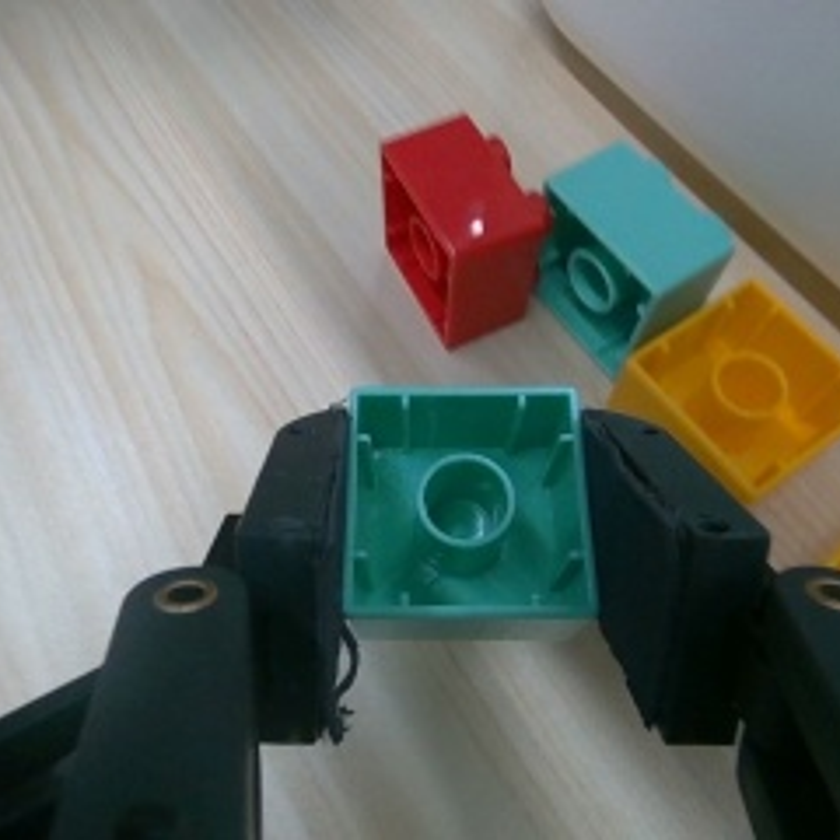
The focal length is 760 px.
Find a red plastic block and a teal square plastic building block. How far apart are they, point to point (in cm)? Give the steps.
Red plastic block: at (463, 218), depth ≈ 13.6 cm
Teal square plastic building block: at (467, 558), depth ≈ 9.2 cm
Offset across the image ≈ 5.3 cm
Depth offset = 13.6 − 9.2 = 4.4 cm
Straight-line distance = √(offset across the image² + depth offset²) = √(5.3² + 4.4²) = 6.9 cm
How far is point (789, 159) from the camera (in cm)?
14.7
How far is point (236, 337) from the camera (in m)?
0.163
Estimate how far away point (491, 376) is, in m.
0.158
